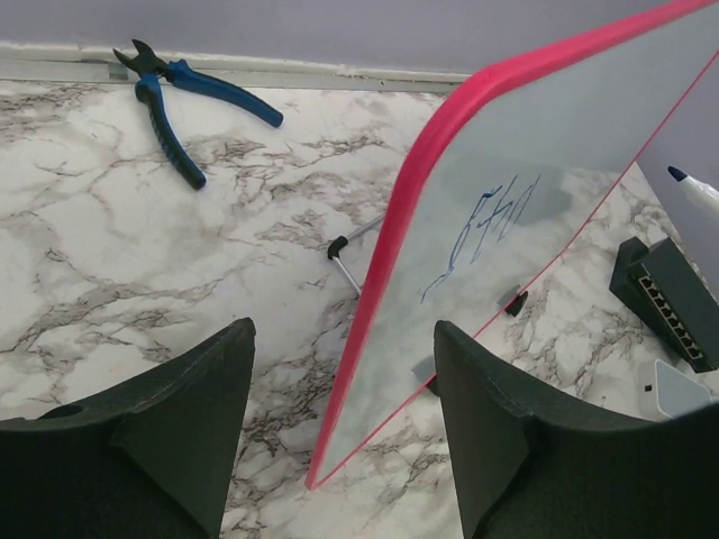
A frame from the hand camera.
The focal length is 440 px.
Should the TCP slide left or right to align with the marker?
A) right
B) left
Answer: A
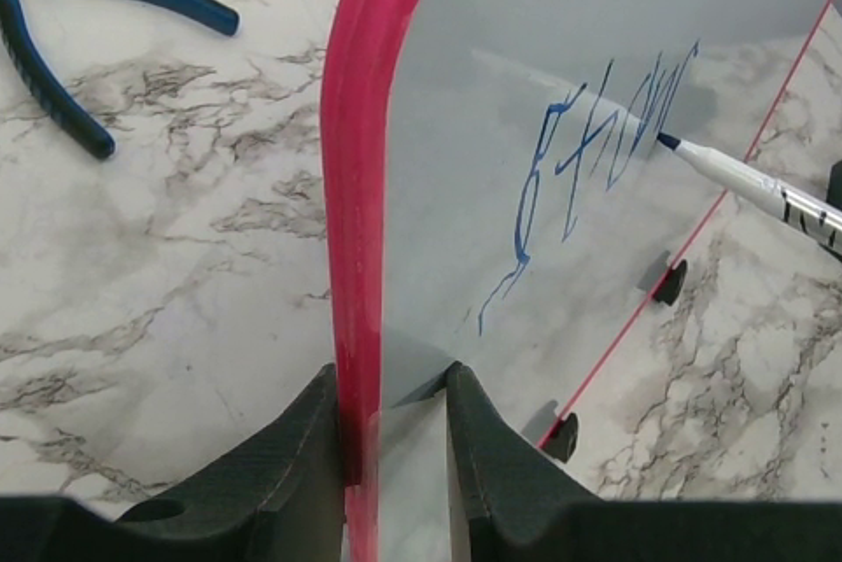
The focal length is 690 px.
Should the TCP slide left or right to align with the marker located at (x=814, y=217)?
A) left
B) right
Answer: B
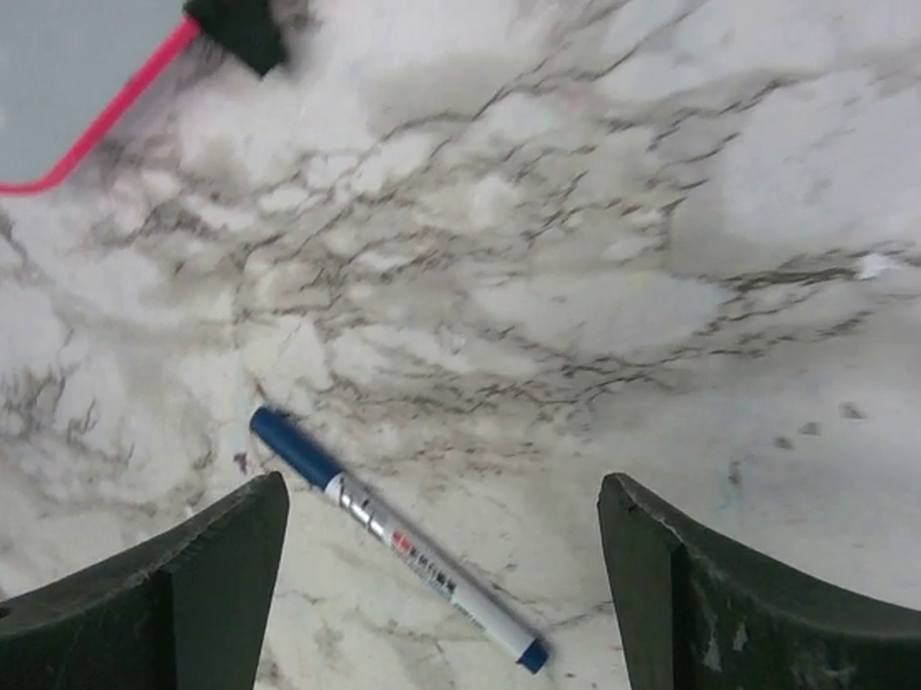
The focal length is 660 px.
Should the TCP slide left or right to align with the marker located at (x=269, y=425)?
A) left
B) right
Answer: A
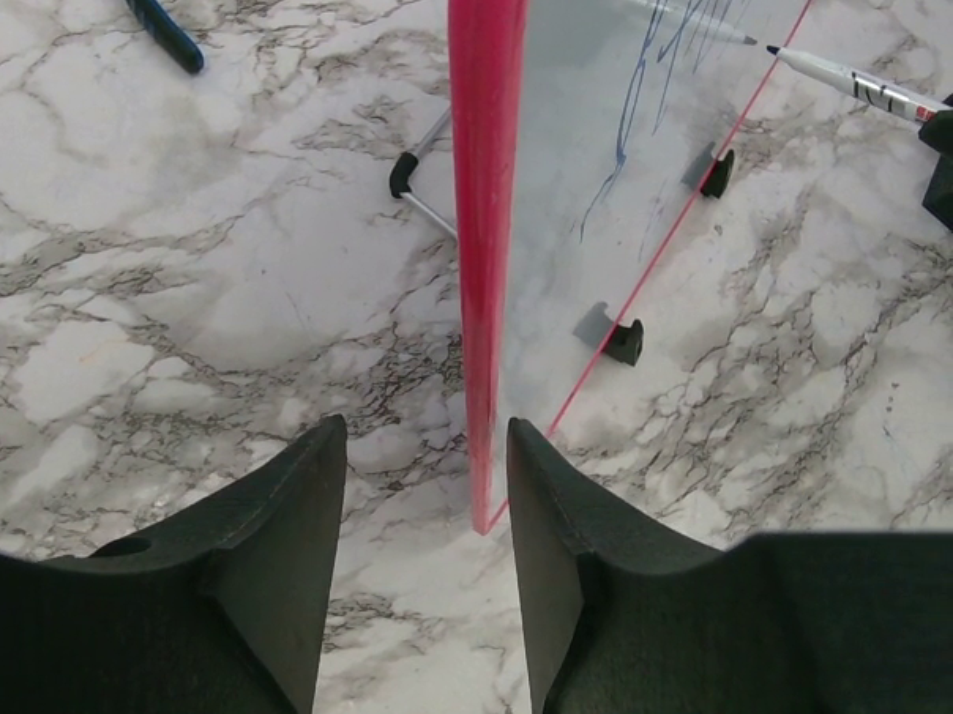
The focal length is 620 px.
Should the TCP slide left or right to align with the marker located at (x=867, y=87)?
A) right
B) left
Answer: A
